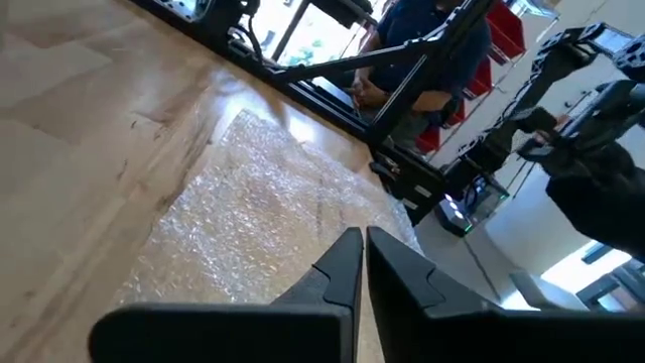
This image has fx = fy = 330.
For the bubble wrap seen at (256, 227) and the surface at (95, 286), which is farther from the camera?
The bubble wrap seen at (256, 227), it's more distant.

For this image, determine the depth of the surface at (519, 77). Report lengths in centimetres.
Its depth is about 276.8 centimetres.

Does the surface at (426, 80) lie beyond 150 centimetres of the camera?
no

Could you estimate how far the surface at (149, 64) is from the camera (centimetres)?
Somewhere near 42.1 centimetres.

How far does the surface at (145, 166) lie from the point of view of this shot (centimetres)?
27.9 centimetres.

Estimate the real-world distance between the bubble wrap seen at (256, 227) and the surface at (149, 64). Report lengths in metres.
About 0.282 metres.

